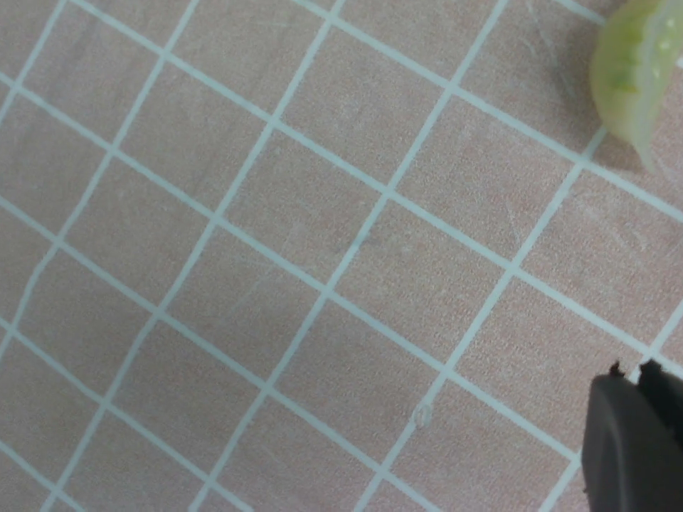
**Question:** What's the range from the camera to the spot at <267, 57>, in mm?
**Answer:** about 230 millimeters

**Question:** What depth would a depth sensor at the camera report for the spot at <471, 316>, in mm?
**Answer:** about 208 millimeters

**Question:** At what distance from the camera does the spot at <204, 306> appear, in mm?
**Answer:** about 233 millimeters

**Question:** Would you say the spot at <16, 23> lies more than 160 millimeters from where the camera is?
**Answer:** yes

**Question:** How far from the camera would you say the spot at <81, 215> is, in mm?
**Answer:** about 247 millimeters

